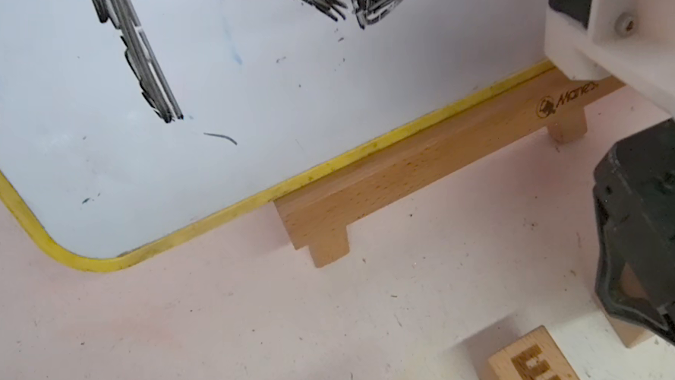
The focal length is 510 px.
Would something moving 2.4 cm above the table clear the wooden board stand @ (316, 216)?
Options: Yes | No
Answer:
No
